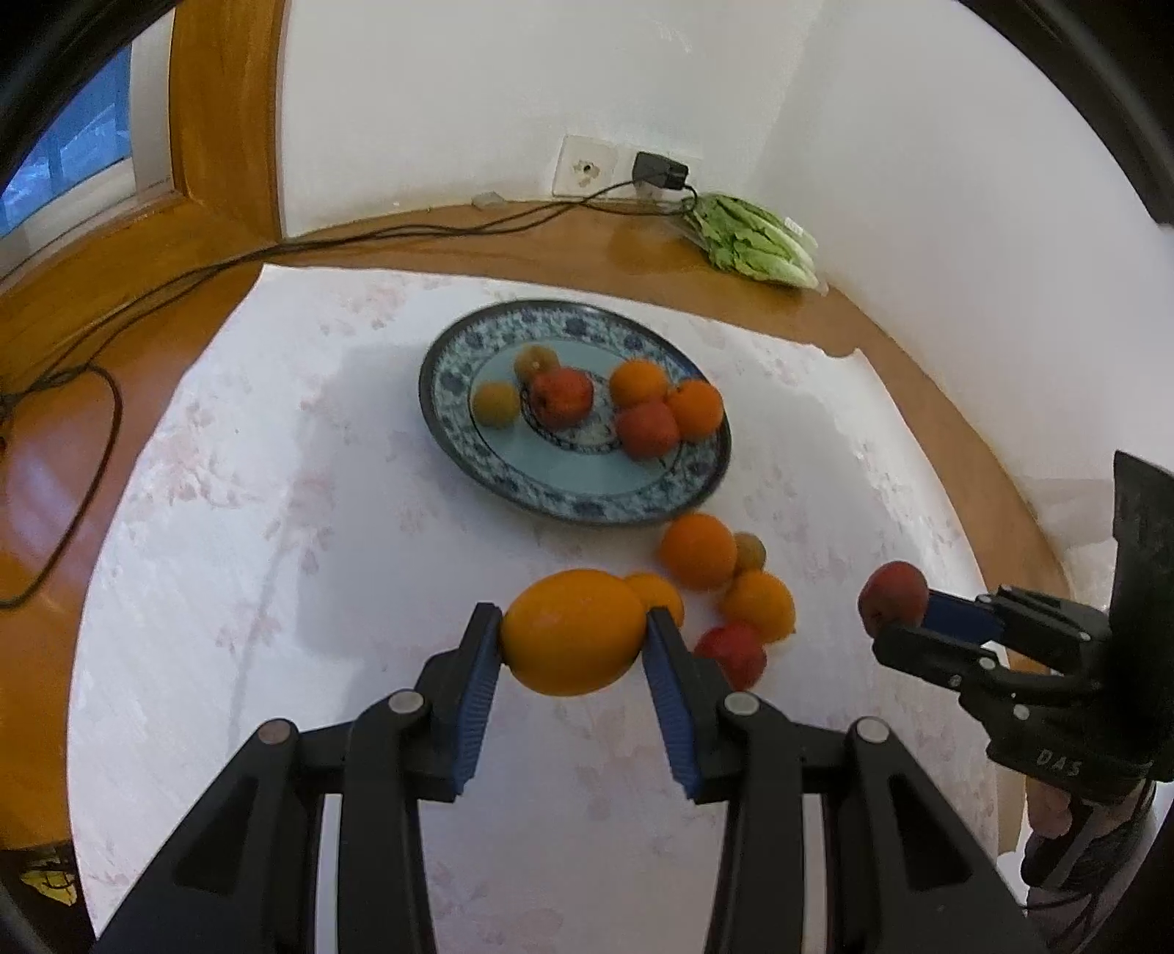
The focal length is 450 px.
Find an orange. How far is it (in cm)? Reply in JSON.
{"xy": [572, 634], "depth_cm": 10.5}
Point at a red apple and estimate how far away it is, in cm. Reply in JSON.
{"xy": [894, 594], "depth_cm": 13.7}
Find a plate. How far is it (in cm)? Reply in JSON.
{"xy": [577, 475], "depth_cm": 22.4}
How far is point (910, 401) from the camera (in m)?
0.437
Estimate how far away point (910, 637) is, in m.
0.125
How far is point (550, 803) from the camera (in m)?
0.141
